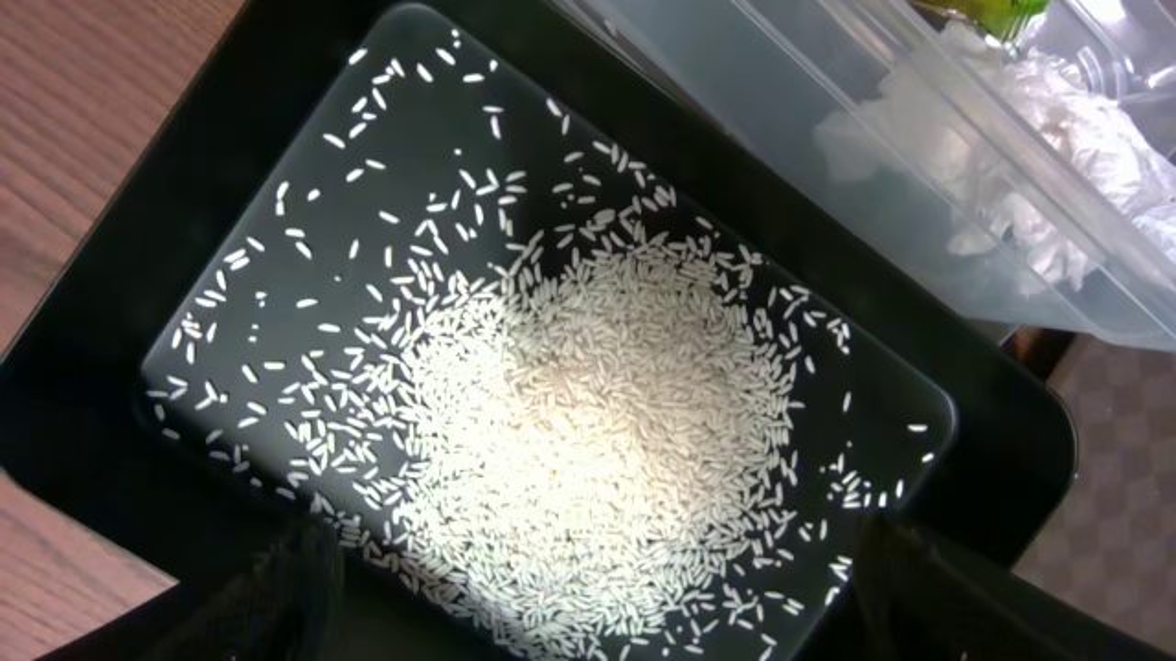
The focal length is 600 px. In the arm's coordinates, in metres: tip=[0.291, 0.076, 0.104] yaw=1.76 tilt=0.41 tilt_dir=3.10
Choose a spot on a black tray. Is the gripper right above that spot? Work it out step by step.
Black tray: at (79, 452)
Going straight down, the gripper lands at: (559, 412)
Gap right in the picture: about -0.141 m
Gap up in the picture: about -0.007 m
Picture right, in the arm's axes = (cos(yaw), sin(yaw)) = (cos(1.76), sin(1.76)) = (-0.188, 0.982)
Picture up, in the arm's axes = (-sin(yaw), cos(yaw)) = (-0.982, -0.188)
Move = gap right * picture right + gap up * picture up = -0.141 * (-0.188, 0.982) + (-0.007) * (-0.982, -0.188) = (0.033, -0.137) m
New position = tip + move = (0.291, 0.076) + (0.033, -0.137) = (0.324, -0.061) m
Length of the move = sqrt(0.033^2 + (-0.137)^2) = 0.141 m
Lined up (within 0.02 m)? 0.141 >= 0.02, so no
